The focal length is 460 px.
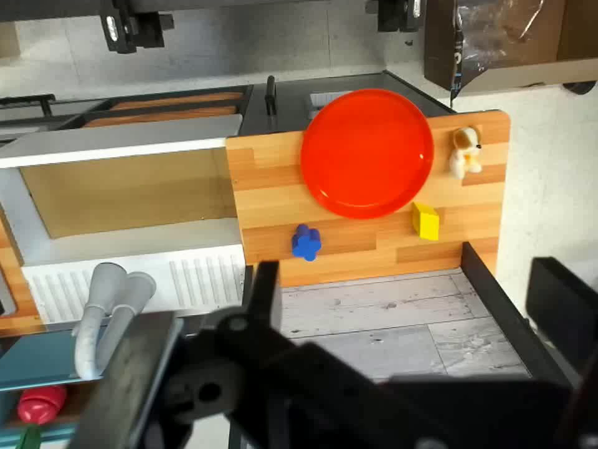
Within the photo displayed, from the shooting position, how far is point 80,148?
641mm

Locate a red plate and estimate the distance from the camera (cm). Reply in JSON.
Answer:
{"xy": [366, 152], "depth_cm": 61.5}

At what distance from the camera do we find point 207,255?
0.68 m

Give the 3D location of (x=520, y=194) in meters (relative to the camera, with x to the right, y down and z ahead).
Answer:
(0.624, -0.085, 1.251)

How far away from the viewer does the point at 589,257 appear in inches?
52.83

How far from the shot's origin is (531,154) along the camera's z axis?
3.942ft

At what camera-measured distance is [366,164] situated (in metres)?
0.62

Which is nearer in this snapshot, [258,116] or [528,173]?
[258,116]

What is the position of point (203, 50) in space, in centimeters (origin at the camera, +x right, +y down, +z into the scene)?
(-22.0, -40.2, 107.7)

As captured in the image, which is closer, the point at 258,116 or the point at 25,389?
the point at 25,389

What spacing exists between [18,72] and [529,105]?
1.24m

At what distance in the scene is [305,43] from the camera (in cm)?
107.1

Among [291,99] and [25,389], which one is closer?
[25,389]

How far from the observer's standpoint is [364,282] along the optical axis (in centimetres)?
70.1

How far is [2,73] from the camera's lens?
3.593ft

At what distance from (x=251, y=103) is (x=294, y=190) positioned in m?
0.27

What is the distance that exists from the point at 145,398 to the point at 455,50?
2.870 feet

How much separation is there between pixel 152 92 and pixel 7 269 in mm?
576
